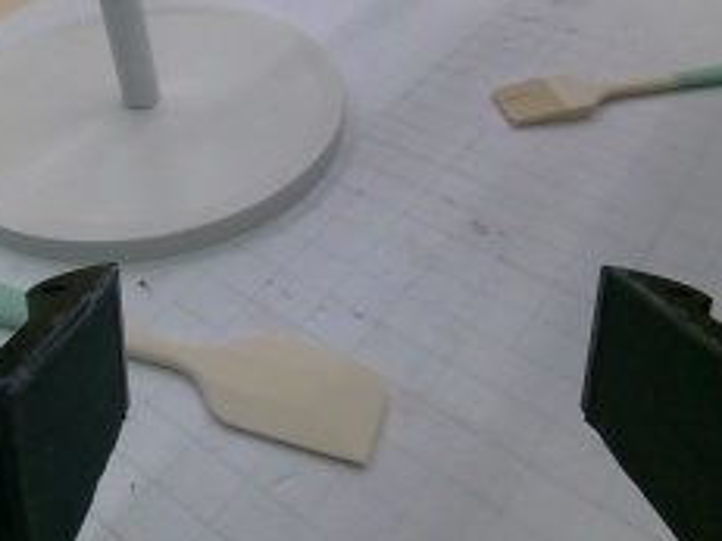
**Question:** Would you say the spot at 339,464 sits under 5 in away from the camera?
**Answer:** no

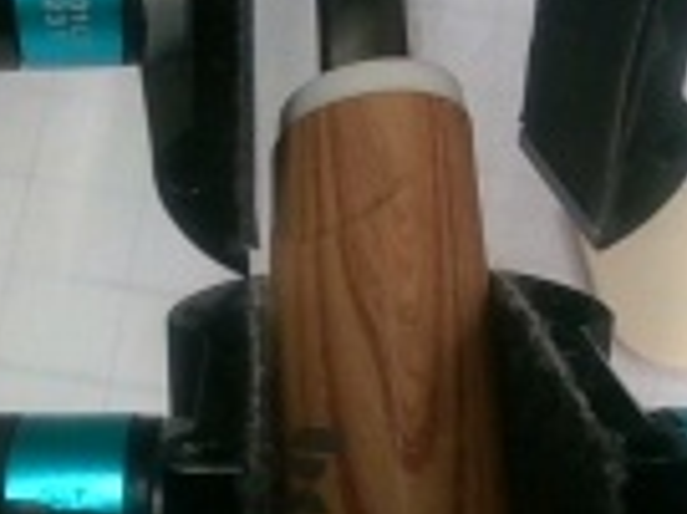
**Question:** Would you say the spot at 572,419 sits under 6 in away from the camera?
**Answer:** yes

